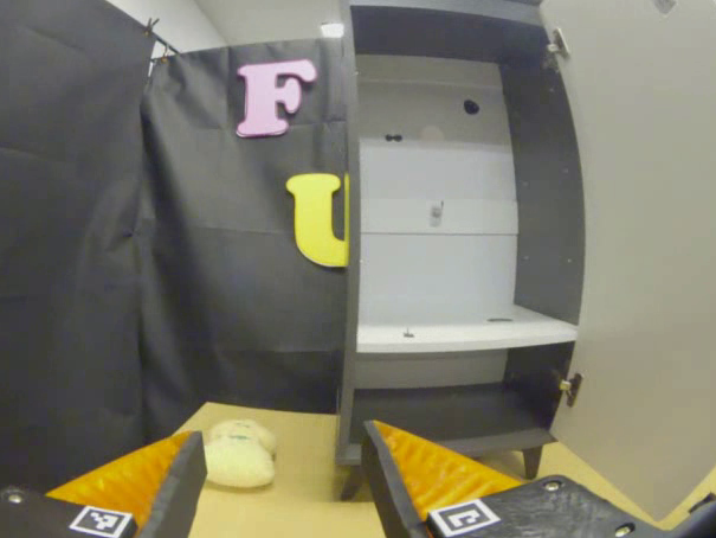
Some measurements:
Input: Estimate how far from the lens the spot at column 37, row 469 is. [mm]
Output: 529 mm
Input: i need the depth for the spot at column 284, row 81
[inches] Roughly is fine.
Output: 43 in
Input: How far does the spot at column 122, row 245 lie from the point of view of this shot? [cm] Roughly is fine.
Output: 91 cm
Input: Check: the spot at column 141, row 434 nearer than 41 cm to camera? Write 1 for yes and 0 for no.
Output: 0
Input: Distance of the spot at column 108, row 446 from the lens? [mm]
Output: 790 mm
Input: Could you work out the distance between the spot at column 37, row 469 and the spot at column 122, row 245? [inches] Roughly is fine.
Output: 30 in
